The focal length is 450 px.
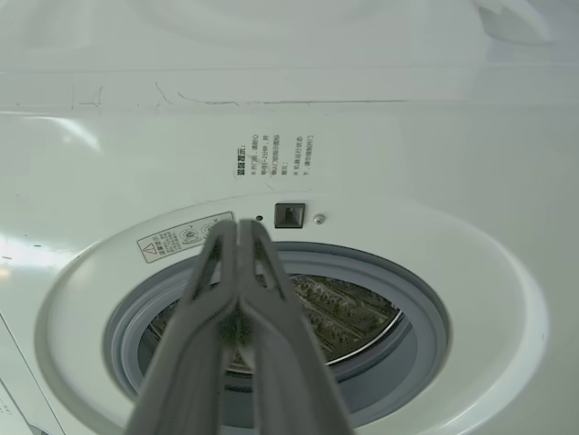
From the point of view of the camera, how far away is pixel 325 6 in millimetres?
429

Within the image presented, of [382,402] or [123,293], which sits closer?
[123,293]

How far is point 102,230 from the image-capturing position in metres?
0.310

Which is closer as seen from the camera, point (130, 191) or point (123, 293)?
point (130, 191)

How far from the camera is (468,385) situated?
20.83 inches

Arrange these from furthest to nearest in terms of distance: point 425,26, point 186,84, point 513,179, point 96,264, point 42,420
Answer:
point 42,420 → point 425,26 → point 96,264 → point 513,179 → point 186,84

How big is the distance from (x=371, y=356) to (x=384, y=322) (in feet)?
0.154

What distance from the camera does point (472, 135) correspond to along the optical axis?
292mm

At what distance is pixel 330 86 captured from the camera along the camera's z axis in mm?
286

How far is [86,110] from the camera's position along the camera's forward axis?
254 mm

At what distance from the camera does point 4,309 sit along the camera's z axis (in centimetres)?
36.0

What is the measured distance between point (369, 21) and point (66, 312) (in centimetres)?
37.3

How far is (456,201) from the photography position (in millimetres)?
324

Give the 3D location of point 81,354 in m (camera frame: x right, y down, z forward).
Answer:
(-0.209, 0.139, 0.435)

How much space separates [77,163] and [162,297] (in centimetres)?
15.4

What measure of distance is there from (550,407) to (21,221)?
57.6cm

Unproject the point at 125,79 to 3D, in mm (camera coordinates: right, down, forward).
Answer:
(-106, -90, 281)

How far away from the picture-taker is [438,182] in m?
0.312

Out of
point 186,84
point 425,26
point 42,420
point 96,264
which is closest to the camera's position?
point 186,84

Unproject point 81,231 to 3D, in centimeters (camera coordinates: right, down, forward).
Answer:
(-14.9, 1.0, 30.9)

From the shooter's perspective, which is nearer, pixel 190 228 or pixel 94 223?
pixel 94 223

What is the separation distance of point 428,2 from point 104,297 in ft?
1.368

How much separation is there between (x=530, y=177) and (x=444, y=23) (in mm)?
165
